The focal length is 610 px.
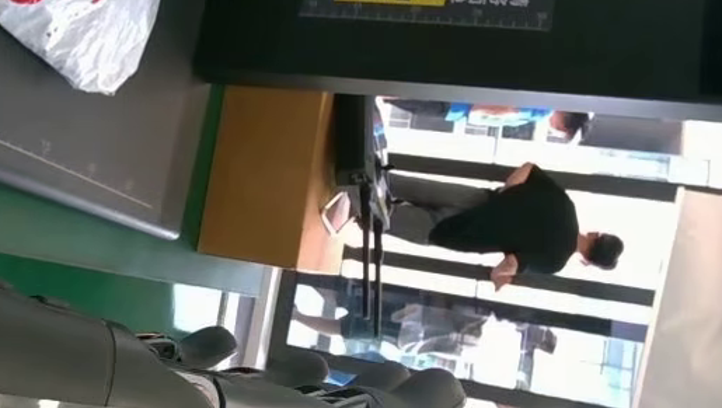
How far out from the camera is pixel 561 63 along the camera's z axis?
1.568 feet

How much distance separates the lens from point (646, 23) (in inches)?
18.58

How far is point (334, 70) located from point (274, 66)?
55mm

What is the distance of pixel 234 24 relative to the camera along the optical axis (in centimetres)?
53.7

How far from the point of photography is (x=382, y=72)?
1.648ft

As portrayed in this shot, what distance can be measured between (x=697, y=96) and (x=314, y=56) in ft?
0.95

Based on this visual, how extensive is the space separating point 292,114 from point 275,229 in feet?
0.41

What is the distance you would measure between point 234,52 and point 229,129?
0.15 metres

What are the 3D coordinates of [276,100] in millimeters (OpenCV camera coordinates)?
(-93, -114, 659)

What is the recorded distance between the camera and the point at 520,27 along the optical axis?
1.603 feet

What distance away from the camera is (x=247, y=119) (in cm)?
66.3

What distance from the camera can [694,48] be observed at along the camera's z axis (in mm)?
463

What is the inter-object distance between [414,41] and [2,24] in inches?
12.11

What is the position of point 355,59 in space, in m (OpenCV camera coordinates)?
(-0.006, -0.121, 0.509)

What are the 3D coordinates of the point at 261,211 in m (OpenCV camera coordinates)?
(-0.109, 0.008, 0.648)

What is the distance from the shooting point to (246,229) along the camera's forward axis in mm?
650

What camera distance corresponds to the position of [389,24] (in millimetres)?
509
